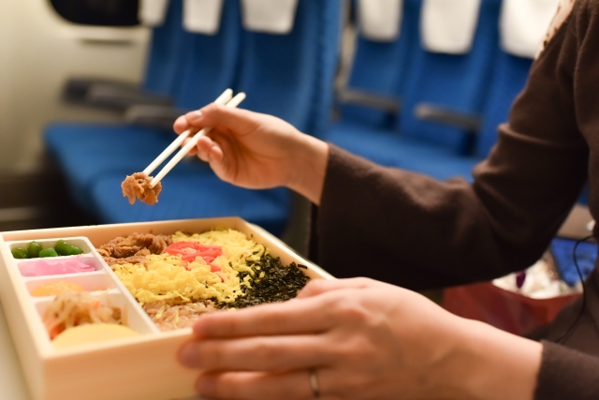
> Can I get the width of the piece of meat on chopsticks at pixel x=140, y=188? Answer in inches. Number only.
1.6
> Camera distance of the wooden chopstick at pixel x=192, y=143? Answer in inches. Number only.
39.0
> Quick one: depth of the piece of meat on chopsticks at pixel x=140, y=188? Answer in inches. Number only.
36.8
